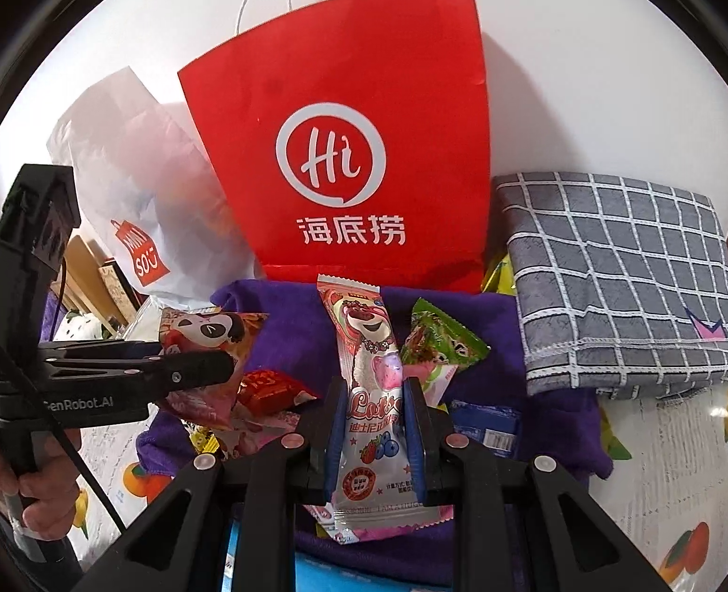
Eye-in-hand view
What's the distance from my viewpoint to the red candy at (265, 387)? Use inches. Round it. 8 inches
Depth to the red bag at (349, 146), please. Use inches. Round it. 7 inches
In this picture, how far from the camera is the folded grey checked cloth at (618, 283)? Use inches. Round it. 7 inches
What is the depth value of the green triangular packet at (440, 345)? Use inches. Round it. 9 inches
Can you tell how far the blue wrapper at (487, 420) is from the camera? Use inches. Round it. 7 inches
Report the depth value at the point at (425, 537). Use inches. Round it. 5 inches
